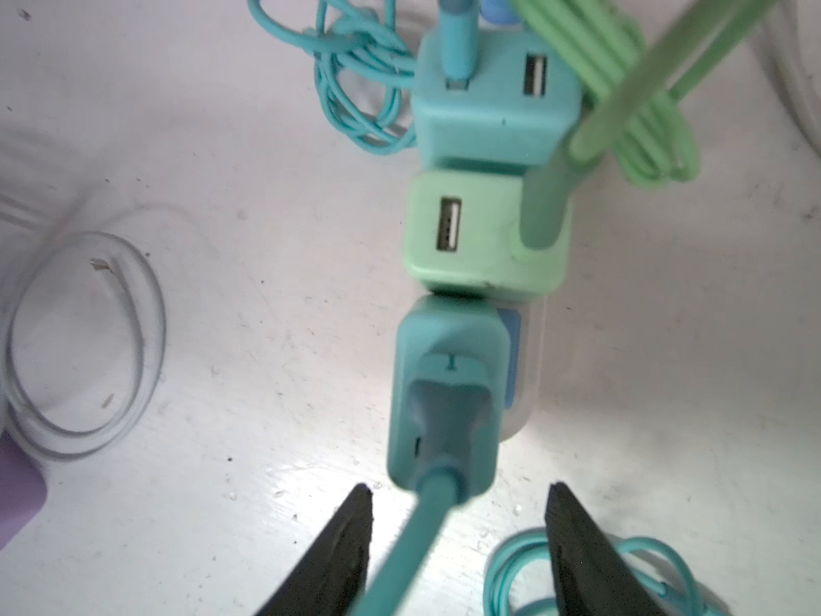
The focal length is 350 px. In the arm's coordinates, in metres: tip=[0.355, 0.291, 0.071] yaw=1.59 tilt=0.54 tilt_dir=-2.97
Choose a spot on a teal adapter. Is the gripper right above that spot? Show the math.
Teal adapter: pixel (495, 120)
Spot straight below the gripper: (469, 432)
Gap right in the picture ≈ 0.010 m
Gap up in the picture ≈ 0.089 m
Picture right, in the arm's axes = (cos(yaw), sin(yaw)) = (cos(1.59), sin(1.59)) = (-0.019, 1.000)
Picture up, in the arm's axes = (-sin(yaw), cos(yaw)) = (-1.000, -0.019)
Move = gap right · picture right + gap up · picture up = 0.010 · (-0.019, 1.000) + 0.089 · (-1.000, -0.019) = (-0.089, 0.008) m
Goal = tip + move = (0.355, 0.291) + (-0.089, 0.008) = (0.266, 0.299) m
Length of the move = √((-0.089)² + 0.008²) = 0.089 m
Lined up (within 0.02 m)? 0.089 ≥ 0.02, so no
